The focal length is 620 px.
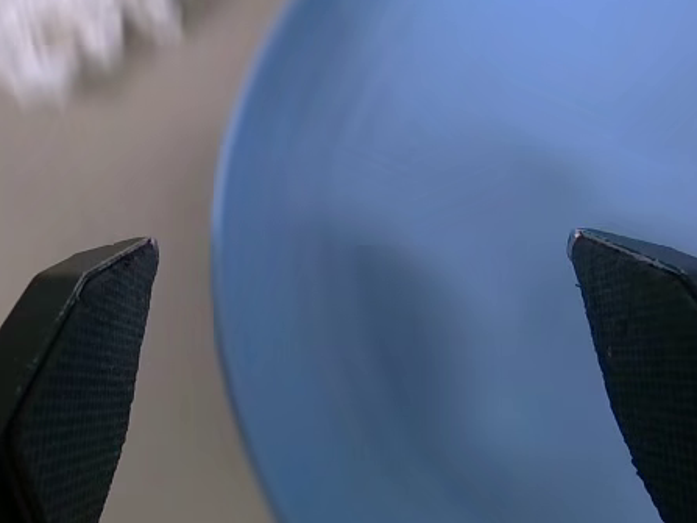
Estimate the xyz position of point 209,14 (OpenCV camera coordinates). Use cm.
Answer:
(-3.8, -6.7, 16.0)

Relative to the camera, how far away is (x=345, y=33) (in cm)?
13.9

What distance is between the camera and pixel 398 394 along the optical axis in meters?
0.12

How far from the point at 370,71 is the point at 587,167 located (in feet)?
0.17

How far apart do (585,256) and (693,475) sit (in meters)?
0.04

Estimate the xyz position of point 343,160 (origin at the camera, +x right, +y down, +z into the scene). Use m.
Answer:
(-0.001, -0.022, 0.132)

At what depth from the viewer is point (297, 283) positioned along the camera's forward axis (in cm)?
12.6

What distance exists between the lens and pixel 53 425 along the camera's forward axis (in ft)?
0.21

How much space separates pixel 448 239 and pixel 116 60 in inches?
4.23

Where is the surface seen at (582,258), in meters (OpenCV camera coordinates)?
(0.038, -0.001, 0.102)

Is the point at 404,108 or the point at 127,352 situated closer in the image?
the point at 127,352

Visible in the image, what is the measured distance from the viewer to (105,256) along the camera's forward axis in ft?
0.28

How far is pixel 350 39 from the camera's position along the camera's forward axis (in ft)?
0.46

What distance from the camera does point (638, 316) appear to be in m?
0.09

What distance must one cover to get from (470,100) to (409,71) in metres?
0.01

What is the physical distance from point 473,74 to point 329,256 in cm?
5.1

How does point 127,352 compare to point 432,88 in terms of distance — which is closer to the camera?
point 127,352

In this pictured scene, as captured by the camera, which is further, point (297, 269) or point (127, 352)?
point (297, 269)

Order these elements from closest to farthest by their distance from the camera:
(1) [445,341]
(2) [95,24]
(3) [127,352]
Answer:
(3) [127,352]
(1) [445,341]
(2) [95,24]

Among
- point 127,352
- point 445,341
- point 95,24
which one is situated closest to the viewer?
point 127,352

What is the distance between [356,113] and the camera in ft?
0.44

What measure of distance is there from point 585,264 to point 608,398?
0.069ft

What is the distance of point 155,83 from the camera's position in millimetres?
158
